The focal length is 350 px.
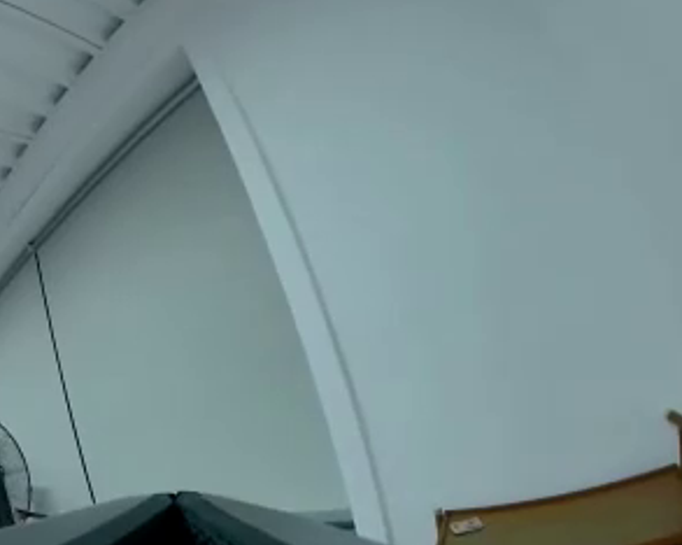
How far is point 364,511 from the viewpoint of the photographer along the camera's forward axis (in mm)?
992

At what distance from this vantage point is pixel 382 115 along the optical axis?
1121 mm

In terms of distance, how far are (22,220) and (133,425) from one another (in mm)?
1494

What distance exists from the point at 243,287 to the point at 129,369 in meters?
0.816

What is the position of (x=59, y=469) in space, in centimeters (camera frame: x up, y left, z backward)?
(-136.5, 183.6, -162.8)

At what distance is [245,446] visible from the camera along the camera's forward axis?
131.7 centimetres

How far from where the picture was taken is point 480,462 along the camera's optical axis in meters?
0.947

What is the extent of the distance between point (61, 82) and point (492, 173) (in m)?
1.979

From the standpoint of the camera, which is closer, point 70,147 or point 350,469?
point 350,469

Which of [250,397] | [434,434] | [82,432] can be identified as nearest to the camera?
[434,434]

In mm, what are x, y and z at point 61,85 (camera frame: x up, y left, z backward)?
(1097, 1345, -1402)

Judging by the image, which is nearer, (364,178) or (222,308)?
(364,178)

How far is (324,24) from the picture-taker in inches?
47.34

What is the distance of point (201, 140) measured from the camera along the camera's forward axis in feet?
4.886

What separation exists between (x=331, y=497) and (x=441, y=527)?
0.483 metres

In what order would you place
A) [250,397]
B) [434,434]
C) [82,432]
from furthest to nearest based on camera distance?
[82,432] → [250,397] → [434,434]

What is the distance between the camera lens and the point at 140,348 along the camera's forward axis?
1507 mm

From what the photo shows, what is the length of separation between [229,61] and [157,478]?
198.1 centimetres

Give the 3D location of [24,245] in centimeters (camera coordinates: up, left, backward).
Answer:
(28.5, 211.8, -178.3)

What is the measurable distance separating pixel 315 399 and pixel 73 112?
1845 mm

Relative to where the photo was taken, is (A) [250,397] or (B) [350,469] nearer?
(B) [350,469]

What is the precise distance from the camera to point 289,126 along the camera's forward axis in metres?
1.207

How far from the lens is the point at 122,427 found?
1.514 metres
